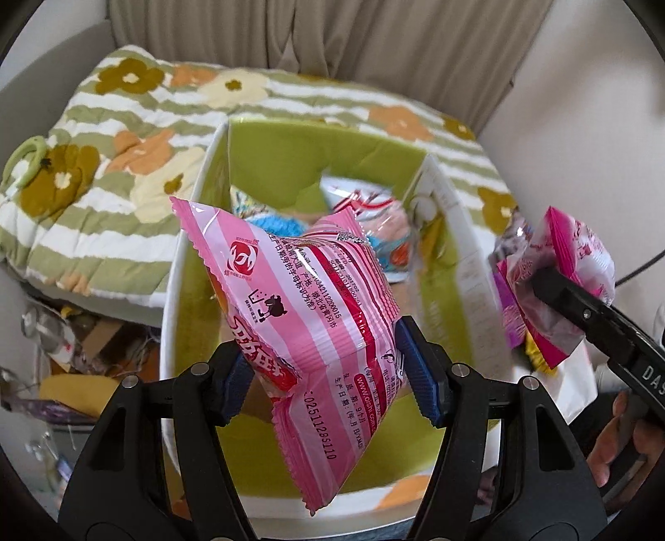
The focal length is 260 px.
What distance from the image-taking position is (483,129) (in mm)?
1204

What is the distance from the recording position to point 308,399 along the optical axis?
0.085 meters

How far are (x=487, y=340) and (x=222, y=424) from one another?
0.227 metres

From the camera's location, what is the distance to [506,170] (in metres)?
1.066

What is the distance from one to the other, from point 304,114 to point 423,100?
83.4 centimetres

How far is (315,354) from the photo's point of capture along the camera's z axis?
90mm

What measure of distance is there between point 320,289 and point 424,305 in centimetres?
22.9

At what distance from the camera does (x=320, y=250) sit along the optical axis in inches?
4.19

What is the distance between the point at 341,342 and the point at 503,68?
1.598m

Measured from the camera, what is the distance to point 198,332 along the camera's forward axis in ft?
0.531

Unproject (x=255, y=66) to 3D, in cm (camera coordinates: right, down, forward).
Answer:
(-38.4, -94.5, 98.9)

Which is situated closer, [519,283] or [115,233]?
[519,283]

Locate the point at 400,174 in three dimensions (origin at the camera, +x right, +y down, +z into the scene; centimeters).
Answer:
(9.0, -10.6, 31.8)

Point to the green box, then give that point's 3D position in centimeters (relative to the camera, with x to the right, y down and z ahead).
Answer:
(290, 153), at (-4.7, -11.5, 27.3)

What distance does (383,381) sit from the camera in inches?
3.78

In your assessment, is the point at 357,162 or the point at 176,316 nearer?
the point at 176,316

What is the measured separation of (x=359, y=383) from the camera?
9.1 cm

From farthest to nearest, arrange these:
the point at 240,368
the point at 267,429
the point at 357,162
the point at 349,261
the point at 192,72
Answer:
the point at 192,72 > the point at 357,162 > the point at 267,429 > the point at 349,261 > the point at 240,368

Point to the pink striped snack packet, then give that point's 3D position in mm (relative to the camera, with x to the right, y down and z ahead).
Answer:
(299, 300), at (-12, 17, 94)
